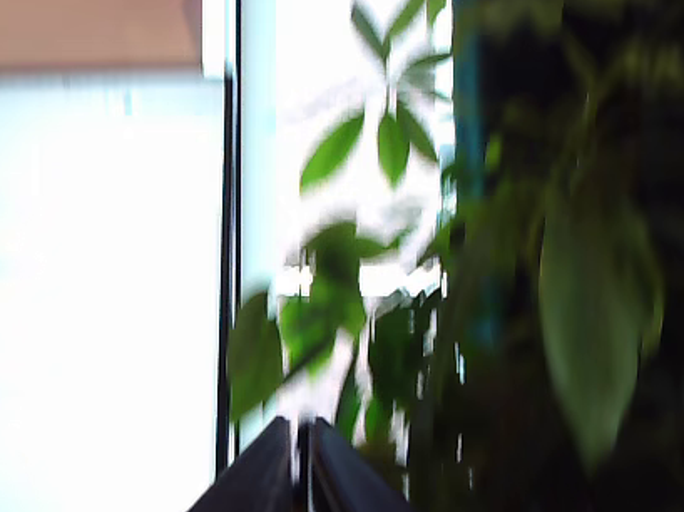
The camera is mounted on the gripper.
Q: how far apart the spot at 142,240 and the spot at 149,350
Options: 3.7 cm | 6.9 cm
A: 6.9 cm
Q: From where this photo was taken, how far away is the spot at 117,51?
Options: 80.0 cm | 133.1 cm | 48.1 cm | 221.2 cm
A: 48.1 cm
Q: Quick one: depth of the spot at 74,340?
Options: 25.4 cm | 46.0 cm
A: 46.0 cm
